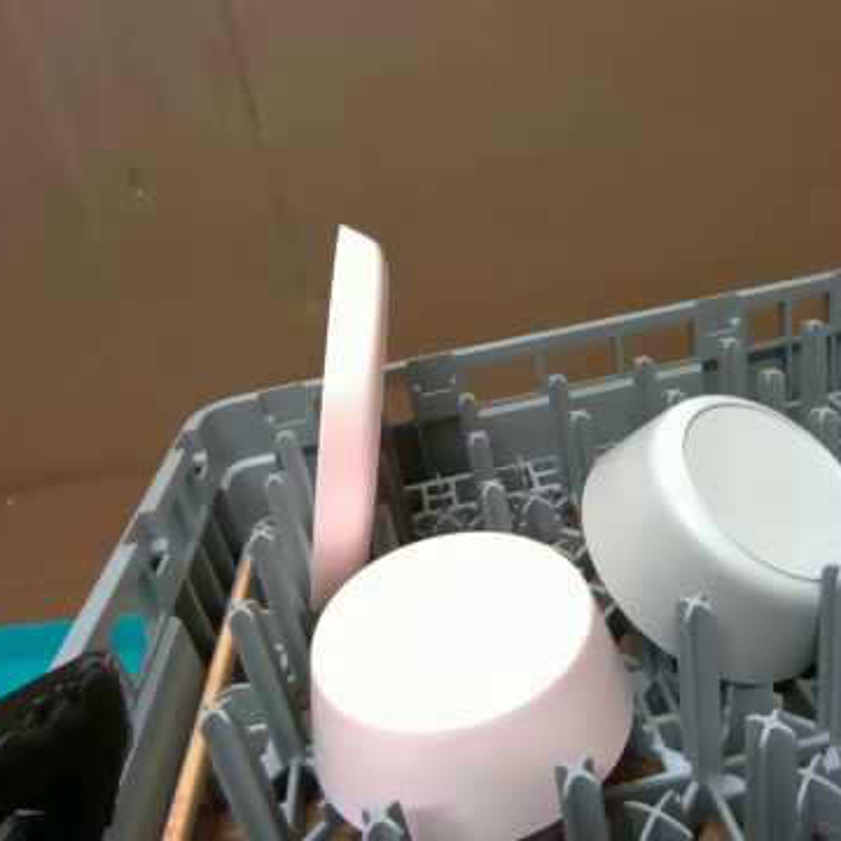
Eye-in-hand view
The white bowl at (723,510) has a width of 9.4 centimetres.
